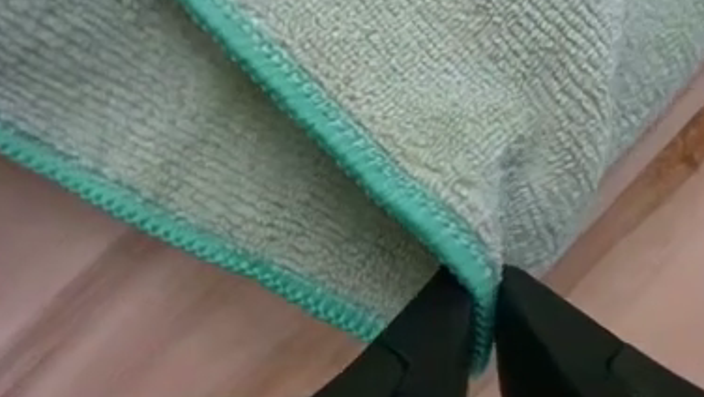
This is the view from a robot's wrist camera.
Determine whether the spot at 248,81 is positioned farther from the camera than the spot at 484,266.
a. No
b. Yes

b

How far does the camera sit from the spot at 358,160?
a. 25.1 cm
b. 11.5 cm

b

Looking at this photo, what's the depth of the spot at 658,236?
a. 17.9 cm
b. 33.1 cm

a

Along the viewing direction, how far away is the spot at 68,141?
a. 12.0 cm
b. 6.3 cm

a

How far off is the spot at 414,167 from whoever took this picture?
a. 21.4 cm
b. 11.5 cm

b

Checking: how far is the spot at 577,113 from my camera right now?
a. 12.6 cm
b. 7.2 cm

a

